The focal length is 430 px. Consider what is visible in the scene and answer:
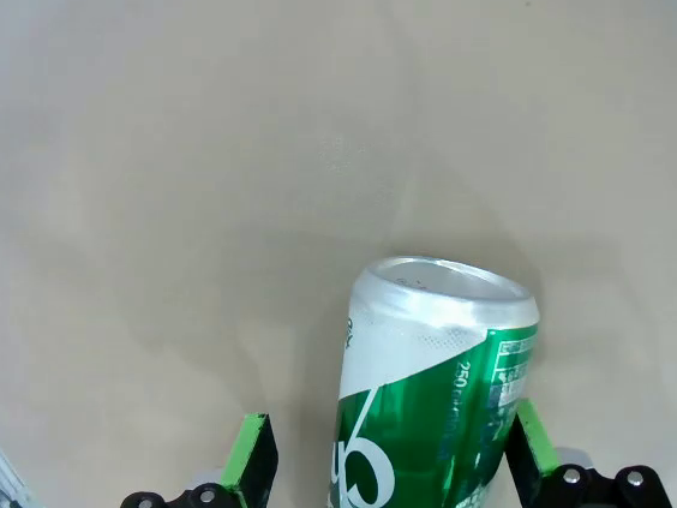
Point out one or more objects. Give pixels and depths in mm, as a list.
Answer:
- can [433,376]: 102 mm

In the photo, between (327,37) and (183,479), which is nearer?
(327,37)

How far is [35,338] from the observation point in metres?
0.186

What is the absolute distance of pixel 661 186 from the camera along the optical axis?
0.126m

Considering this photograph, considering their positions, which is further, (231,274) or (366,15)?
(231,274)

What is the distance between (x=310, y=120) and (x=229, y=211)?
0.044 m

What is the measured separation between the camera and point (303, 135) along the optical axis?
14.9 centimetres

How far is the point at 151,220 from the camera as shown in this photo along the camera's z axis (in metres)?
0.164

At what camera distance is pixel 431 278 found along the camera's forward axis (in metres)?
0.120

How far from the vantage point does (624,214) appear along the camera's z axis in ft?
0.427

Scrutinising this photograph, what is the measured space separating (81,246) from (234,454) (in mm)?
118

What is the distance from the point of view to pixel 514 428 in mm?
128

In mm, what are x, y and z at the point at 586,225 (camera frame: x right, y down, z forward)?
(86, -11, 133)

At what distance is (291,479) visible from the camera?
6.54 inches

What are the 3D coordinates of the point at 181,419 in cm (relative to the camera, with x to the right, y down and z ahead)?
(-7.0, 7.2, 17.3)

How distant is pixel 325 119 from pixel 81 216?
0.118 meters

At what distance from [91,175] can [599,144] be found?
0.203m

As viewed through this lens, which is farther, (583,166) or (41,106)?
(41,106)
